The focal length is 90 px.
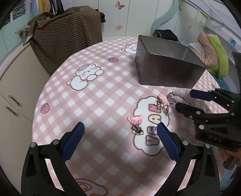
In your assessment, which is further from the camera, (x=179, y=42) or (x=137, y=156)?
(x=179, y=42)

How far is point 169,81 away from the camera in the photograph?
16.1cm

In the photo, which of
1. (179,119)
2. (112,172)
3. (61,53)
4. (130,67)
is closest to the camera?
(112,172)

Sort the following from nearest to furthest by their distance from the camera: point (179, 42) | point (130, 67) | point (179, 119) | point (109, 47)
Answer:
point (179, 119), point (130, 67), point (109, 47), point (179, 42)

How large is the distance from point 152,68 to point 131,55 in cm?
12.0

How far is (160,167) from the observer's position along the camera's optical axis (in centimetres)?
9.0

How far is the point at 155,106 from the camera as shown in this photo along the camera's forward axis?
14.6 centimetres

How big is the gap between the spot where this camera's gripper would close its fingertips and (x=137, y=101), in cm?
4.3

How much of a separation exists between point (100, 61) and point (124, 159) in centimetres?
20.9

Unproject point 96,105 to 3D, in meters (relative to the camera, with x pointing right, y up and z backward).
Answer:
(-0.038, -0.013, -0.142)

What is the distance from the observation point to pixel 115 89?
16.2cm

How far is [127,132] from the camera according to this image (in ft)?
0.395

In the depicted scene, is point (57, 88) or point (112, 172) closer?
point (112, 172)

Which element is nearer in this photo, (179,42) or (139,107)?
(139,107)

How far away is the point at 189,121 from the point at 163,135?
0.278 ft

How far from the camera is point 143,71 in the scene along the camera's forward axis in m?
0.148

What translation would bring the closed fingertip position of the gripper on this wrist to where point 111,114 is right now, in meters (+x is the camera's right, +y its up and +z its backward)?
(-0.013, 0.008, -0.004)

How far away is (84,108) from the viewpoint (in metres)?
0.137

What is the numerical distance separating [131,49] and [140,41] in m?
0.110

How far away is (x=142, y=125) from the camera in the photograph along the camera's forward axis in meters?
0.127

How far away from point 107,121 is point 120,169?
6.9cm

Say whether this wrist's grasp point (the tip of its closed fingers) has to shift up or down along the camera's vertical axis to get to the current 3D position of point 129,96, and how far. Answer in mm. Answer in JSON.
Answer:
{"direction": "up", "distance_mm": 36}

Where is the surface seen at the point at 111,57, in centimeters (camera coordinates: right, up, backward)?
(-2.5, 10.3, -22.4)

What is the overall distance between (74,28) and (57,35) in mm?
145

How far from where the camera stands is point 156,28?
100.9cm

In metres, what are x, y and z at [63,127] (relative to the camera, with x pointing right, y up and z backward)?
(-0.087, -0.046, -0.116)

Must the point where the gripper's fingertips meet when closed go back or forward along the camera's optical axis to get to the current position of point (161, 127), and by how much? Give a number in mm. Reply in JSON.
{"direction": "back", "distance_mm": 33}
